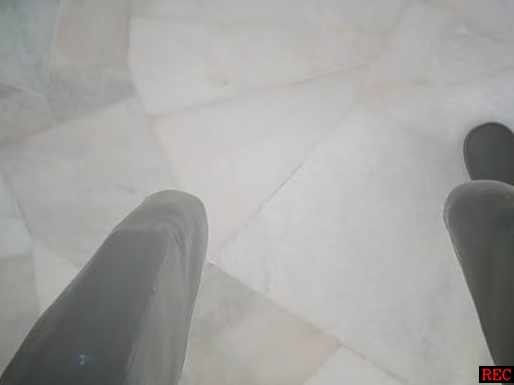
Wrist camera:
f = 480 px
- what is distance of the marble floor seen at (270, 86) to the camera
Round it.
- 68 cm.
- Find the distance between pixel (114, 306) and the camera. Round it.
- 6 cm.
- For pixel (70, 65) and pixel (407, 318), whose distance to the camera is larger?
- Pixel (70, 65).
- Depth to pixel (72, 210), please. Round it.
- 84 cm.
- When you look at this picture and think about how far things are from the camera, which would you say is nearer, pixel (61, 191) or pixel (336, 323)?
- Pixel (336, 323).
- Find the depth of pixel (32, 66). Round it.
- 83 cm.
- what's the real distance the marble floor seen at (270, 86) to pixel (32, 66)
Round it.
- 43 cm.
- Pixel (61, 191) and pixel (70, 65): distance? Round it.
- 21 cm.
